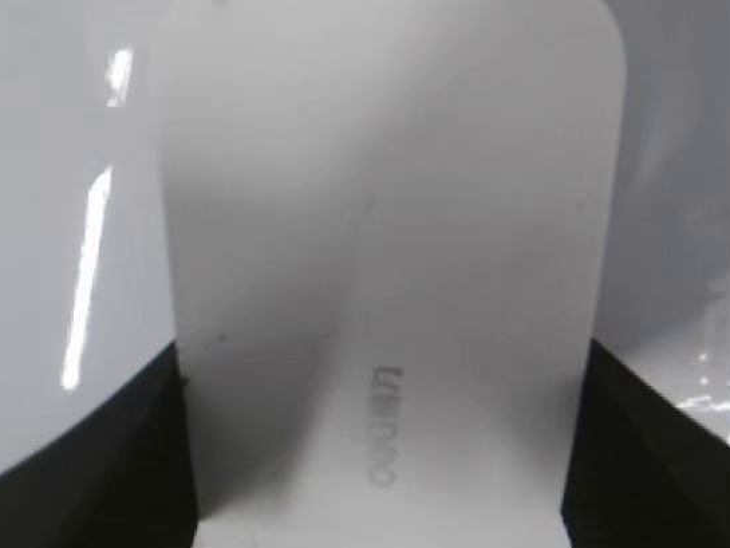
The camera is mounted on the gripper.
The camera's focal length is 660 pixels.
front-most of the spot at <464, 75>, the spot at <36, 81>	the spot at <464, 75>
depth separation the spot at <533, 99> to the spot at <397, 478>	0.022 m
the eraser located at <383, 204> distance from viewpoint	0.091 m
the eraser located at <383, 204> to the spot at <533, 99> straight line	0.025 m
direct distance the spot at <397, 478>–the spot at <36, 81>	0.106 m
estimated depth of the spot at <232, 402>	0.102 m
